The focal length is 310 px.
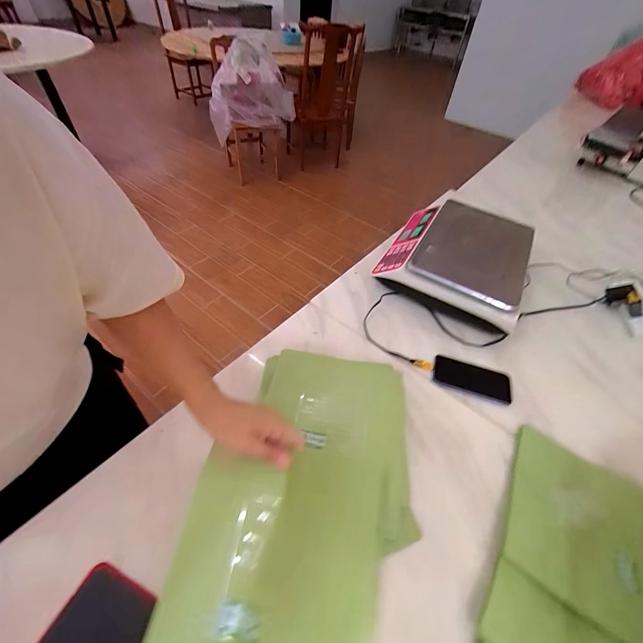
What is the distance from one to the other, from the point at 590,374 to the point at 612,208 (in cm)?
115.2

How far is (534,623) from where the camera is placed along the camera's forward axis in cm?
36.5

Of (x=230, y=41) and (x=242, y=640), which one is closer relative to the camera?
(x=242, y=640)

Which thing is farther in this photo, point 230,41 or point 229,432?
point 230,41

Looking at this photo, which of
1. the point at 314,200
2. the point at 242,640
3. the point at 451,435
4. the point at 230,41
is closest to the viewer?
the point at 242,640

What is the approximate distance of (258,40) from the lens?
5.863 ft

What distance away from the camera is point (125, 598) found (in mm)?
365

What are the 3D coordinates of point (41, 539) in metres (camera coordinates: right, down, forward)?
(-0.353, 0.275, 0.393)

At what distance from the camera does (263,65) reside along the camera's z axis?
5.324 feet

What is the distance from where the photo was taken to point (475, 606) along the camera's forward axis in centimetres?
37.4

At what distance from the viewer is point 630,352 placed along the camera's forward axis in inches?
26.95

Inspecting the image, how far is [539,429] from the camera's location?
1.766 feet

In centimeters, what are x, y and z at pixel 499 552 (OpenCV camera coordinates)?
(23.5, 30.6, 41.1)

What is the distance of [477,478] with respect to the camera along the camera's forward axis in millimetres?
482

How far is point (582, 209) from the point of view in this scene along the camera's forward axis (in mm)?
1374

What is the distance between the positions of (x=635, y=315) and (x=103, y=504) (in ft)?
3.660

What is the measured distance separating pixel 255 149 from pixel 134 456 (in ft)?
7.856

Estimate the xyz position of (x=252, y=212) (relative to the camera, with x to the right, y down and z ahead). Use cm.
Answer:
(-47.5, -75.4, 214.4)

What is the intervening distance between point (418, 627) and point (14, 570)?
48.5 cm

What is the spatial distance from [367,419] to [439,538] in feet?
0.598

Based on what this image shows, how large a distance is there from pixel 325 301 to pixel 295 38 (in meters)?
2.285

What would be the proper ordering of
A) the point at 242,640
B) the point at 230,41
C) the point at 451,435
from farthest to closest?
the point at 230,41, the point at 451,435, the point at 242,640

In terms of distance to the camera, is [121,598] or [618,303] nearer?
[121,598]
